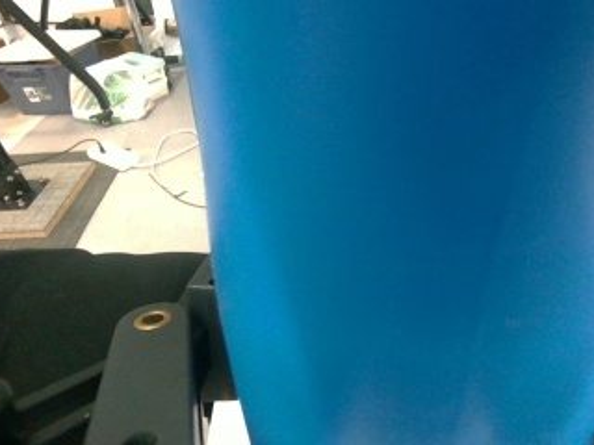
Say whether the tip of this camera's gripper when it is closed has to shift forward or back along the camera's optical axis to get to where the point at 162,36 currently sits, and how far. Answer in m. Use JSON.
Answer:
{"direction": "forward", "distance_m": 2.926}

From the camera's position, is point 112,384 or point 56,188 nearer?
point 112,384

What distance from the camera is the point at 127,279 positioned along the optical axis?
41.5 cm

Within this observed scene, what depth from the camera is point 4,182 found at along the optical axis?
5.544ft

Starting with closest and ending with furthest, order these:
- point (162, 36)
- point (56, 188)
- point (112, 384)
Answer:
point (112, 384)
point (56, 188)
point (162, 36)

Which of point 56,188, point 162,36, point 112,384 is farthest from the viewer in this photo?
point 162,36

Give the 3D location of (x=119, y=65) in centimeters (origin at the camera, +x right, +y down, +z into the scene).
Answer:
(-105.5, -94.2, 251.6)

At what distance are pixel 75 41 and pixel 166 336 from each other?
3.065 metres

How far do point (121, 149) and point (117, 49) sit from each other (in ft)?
4.251

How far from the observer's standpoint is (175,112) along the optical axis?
2317mm

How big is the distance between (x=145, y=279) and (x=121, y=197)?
1.432 metres

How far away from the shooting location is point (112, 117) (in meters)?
2.340

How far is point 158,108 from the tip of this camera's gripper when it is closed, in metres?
2.494

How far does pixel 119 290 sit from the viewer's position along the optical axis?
1.338 feet

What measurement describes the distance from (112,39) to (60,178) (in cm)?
150.3

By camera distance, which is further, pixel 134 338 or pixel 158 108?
pixel 158 108

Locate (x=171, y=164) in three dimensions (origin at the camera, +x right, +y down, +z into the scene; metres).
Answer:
(-0.565, -0.267, 1.898)

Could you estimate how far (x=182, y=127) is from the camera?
84.52 inches

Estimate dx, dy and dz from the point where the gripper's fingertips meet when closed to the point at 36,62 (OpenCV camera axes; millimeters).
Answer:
(-1421, -876, 2196)

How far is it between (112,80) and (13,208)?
1037 millimetres

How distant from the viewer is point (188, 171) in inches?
71.60

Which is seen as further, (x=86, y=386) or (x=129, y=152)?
(x=129, y=152)

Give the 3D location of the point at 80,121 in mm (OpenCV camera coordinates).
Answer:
(-1206, -569, 2376)

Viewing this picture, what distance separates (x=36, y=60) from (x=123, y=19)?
96.6 cm

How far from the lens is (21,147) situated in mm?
2214

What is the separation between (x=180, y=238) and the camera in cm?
147.1

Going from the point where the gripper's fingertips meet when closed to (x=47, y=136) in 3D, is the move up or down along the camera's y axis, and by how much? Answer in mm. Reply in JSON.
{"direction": "up", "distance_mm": 470}
